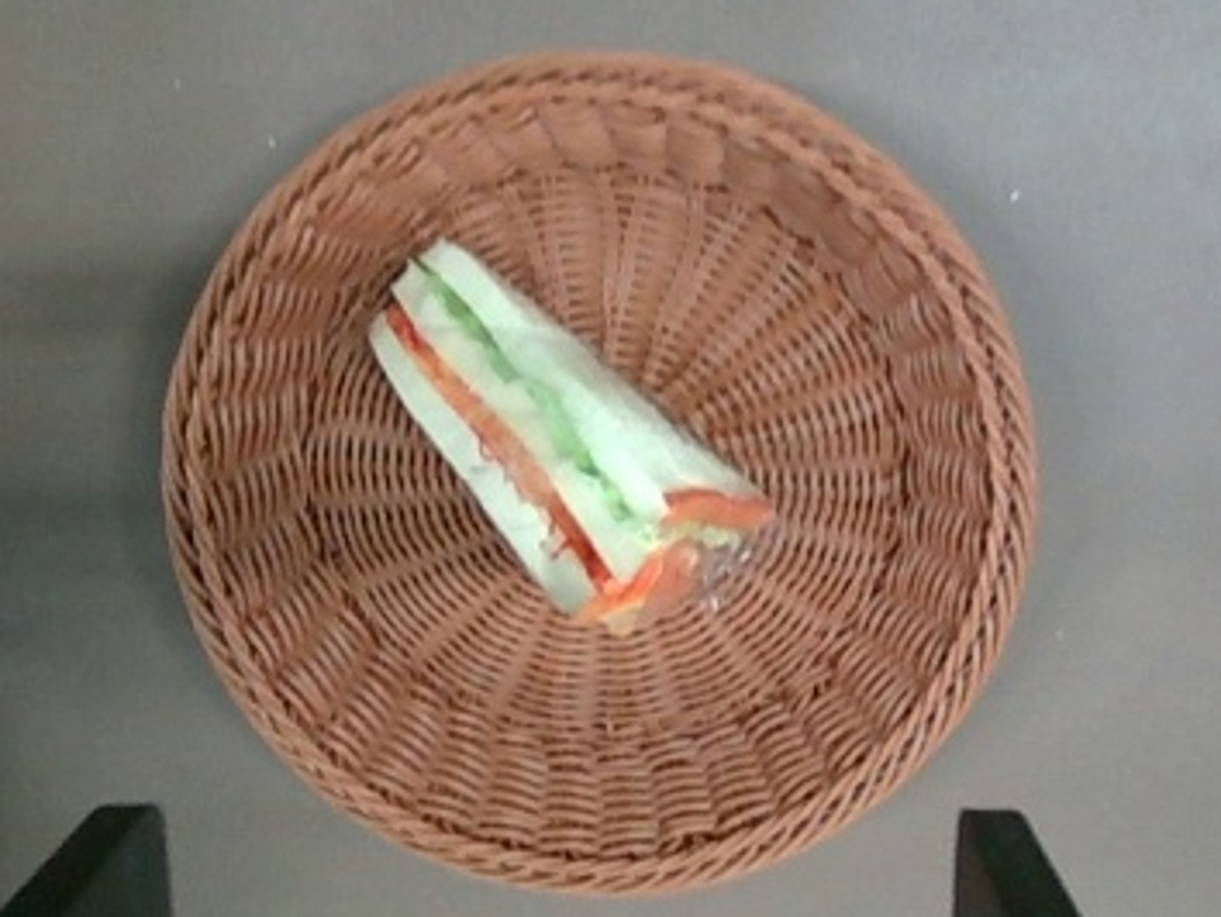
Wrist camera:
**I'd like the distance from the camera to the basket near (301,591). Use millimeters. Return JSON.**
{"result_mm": 492}

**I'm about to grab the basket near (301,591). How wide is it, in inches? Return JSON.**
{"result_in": 12}

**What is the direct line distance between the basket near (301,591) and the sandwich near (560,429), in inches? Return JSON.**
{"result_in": 6}

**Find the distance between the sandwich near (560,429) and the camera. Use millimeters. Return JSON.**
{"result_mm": 401}

